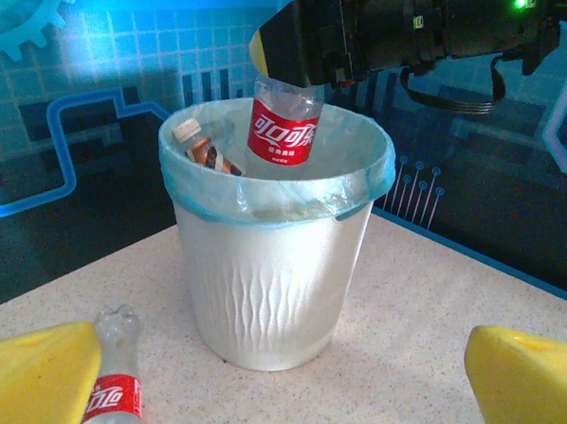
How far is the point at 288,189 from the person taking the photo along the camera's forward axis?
0.325 m

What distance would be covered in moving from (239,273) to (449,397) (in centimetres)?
32.6

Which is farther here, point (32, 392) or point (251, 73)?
point (251, 73)

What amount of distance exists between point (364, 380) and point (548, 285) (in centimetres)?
43.2

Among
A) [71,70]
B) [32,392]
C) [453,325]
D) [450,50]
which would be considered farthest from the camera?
[453,325]

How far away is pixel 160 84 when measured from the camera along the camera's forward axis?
2.062 ft

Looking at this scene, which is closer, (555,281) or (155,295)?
(155,295)

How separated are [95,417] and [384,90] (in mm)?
731

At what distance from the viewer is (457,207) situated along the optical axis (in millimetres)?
755

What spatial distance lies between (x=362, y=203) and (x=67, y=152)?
1.509ft

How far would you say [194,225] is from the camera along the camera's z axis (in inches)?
14.67

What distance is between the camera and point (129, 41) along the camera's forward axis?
562mm

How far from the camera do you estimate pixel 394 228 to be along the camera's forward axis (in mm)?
800

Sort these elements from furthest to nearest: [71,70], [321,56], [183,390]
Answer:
[71,70] → [183,390] → [321,56]

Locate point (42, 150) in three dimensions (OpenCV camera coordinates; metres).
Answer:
(-0.354, -0.091, 0.528)

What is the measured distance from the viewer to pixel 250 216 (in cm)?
33.2

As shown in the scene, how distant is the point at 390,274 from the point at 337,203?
37.8 centimetres

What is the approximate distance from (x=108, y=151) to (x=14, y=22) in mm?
212

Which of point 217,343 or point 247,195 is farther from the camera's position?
point 217,343

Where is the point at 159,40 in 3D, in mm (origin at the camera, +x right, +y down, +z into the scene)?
(-204, -283, 597)

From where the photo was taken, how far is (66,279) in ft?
2.026

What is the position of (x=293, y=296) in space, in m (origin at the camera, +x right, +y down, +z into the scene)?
(0.011, 0.094, 0.411)

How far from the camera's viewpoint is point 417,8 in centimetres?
22.9
